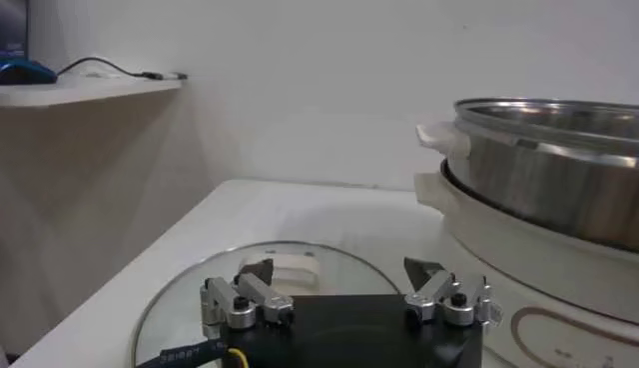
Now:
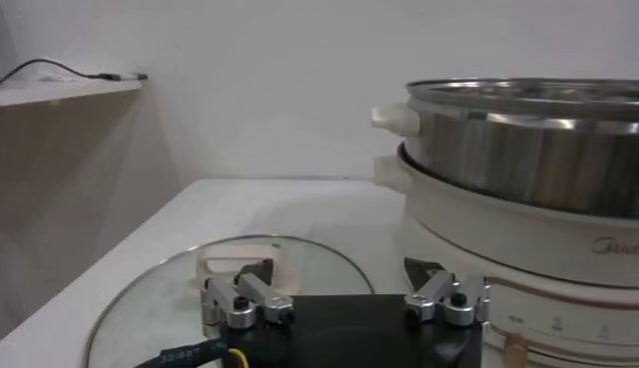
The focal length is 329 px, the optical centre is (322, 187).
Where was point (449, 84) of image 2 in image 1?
[497, 103]
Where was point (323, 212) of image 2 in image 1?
[353, 221]
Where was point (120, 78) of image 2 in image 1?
[162, 77]
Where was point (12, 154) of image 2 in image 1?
[56, 144]
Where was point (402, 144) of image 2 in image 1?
[445, 162]
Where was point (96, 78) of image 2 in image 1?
[140, 76]
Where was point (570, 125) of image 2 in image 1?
[631, 163]
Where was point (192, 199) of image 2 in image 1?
[224, 199]
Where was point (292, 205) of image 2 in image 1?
[321, 211]
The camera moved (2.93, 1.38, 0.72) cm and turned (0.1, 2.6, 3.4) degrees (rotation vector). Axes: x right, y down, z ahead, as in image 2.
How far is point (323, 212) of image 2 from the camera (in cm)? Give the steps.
Same point in image 1: (353, 221)
Lens distortion: small
Corrected for the turn = (353, 221) rotated by (-0.1, -2.6, -3.4) degrees = (340, 220)
Disparity in x = 340 − 323 = 17 px
Pixels from centre = 340 − 322 = 18 px
Depth = (focal length × move right − pixels from centre × move ahead) / disparity = (329 × 2.93 − 18 × 0.72) / 17 = (963.97 − 12.96) / 17 = 951.01 / 17 = 55.9 cm
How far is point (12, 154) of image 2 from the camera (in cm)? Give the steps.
Same point in image 1: (56, 144)
Lens distortion: small
Corrected for the turn = (56, 144) rotated by (-0.1, -2.6, -3.4) degrees = (28, 160)
Disparity in x = 28 − 12 = 16 px
Pixels from centre = 28 − 322 = -294 px
Depth = (focal length × move right − pixels from centre × move ahead) / disparity = (329 × 2.93 − (-294) × 0.72) / 16 = (963.97 − (-211.68)) / 16 = 1175.65 / 16 = 73.5 cm
